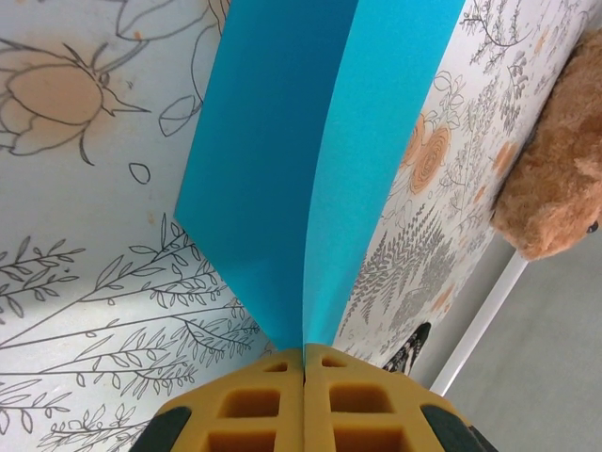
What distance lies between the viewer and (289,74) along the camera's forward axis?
7.1 cm

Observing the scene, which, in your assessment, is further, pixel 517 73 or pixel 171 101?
pixel 517 73

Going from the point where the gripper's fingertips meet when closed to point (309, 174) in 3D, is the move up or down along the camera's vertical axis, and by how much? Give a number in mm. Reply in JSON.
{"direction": "up", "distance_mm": 45}

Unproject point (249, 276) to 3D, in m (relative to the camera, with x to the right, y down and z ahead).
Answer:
(-0.011, 0.012, 0.088)

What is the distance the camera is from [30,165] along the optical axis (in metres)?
0.06

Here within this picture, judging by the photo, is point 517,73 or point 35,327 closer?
point 35,327

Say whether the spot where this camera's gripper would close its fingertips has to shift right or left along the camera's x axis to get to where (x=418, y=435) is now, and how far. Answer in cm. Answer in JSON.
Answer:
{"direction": "right", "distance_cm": 1.6}

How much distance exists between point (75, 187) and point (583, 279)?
742 millimetres

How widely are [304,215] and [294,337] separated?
0.104 feet

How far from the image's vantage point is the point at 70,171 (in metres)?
0.07

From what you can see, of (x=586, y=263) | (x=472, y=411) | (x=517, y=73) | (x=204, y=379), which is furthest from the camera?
(x=472, y=411)

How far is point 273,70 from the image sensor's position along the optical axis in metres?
0.07

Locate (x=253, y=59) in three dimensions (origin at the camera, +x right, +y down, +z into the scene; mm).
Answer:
(-9, -33, 74)

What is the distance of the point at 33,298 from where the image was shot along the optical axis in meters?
0.07

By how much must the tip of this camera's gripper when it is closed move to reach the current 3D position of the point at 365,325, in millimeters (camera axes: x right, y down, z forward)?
(49, 38, 180)

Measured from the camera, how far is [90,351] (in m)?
0.09

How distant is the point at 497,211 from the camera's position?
430 mm

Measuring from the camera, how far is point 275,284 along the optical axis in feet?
0.28

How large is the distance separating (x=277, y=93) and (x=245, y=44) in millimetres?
12

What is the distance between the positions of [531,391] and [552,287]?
0.18m

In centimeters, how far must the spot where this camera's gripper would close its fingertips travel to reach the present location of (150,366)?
5.0

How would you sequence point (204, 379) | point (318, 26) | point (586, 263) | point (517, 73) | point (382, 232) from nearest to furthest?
point (318, 26) → point (204, 379) → point (382, 232) → point (517, 73) → point (586, 263)

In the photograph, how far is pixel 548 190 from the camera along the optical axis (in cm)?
36.8

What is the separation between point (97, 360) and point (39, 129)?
6.1 cm

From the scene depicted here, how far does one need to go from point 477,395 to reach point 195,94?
76.0cm

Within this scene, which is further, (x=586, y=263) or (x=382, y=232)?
(x=586, y=263)

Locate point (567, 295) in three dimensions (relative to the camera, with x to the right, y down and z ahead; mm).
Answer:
(450, 115, 609)
